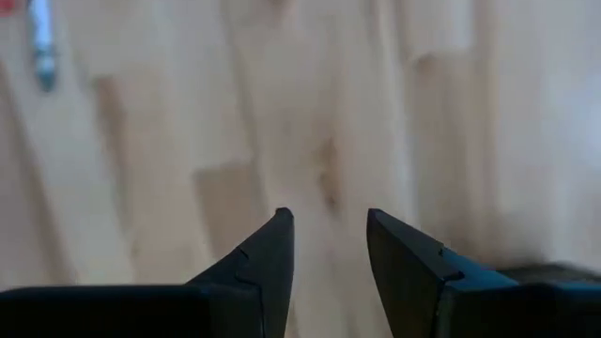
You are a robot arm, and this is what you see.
> Is the gripper to the left of the grey crayon in the image?
Options: Yes | No
No
> Does the TCP fall short of the grey crayon after 160 mm along its heading?
Options: Yes | No
No
> Per the end effector's camera, does it need to go up or down to point at the grey crayon?
Options: down | up
up
